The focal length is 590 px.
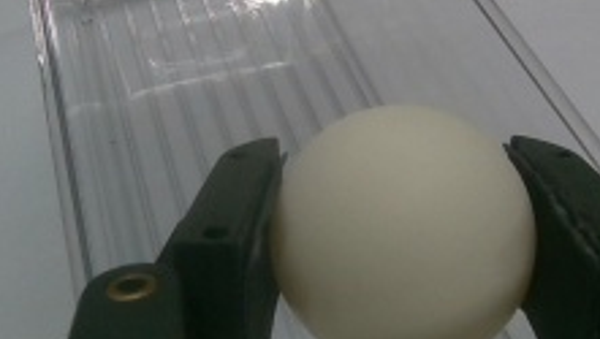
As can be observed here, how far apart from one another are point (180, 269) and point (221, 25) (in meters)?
0.17

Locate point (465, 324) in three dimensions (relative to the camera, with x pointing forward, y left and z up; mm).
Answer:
(75, -21, -20)

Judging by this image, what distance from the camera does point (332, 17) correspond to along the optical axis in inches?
9.16

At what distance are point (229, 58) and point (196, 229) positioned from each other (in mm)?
152

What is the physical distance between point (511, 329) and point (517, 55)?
0.11 meters

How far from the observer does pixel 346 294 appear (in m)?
0.08

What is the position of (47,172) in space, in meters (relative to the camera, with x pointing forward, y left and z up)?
(0.193, 0.080, -0.001)

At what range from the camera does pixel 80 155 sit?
0.642 ft

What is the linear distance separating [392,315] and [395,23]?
17.9 cm

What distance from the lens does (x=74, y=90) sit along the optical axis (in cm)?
20.9

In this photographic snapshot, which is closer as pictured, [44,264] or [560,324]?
[560,324]

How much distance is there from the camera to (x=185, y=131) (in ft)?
0.66

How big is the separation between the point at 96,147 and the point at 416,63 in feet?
0.39

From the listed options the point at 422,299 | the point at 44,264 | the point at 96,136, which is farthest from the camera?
the point at 96,136

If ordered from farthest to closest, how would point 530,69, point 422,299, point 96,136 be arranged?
point 530,69 → point 96,136 → point 422,299

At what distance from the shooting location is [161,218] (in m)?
0.18

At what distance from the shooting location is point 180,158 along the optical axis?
196 mm

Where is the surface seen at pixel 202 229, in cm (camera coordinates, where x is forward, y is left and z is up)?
(7.6, 1.2, -0.8)

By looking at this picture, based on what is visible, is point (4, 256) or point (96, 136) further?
point (96, 136)

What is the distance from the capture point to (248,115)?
206mm

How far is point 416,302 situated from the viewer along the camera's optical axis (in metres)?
0.07

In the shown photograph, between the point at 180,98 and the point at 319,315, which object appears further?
the point at 180,98

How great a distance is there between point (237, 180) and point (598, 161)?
0.16m
